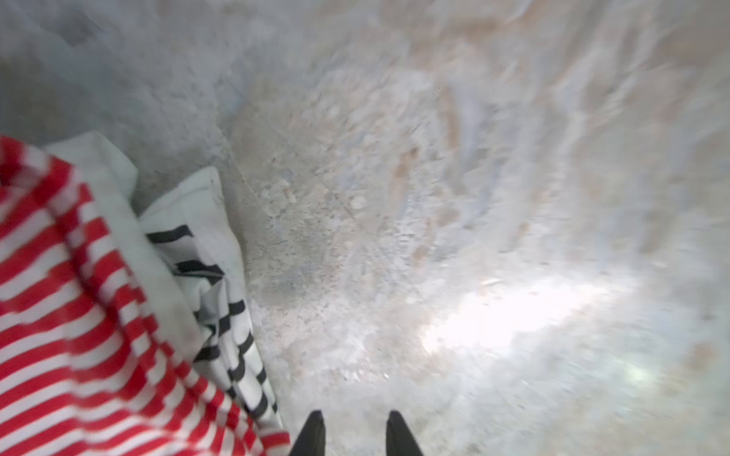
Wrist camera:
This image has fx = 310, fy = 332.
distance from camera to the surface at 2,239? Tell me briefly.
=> The surface at 2,239 sits about 2.8 inches away.
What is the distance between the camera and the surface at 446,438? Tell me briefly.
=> Maybe 5.7 inches.
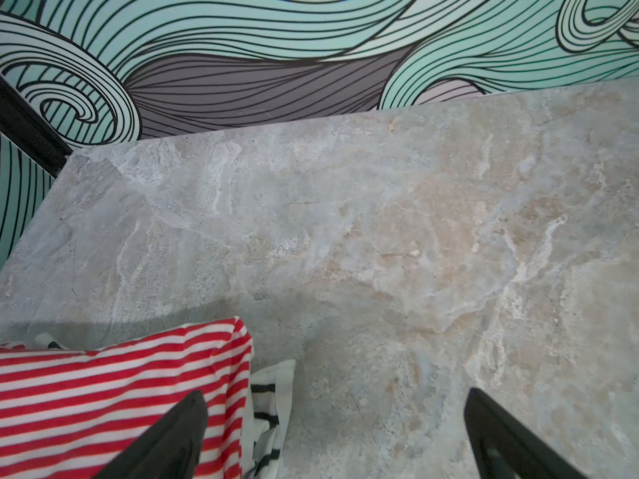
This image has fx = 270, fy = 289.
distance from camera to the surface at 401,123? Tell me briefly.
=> The surface at 401,123 sits about 12.8 inches away.
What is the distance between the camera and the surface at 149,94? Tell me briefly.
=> Maybe 13.8 inches.
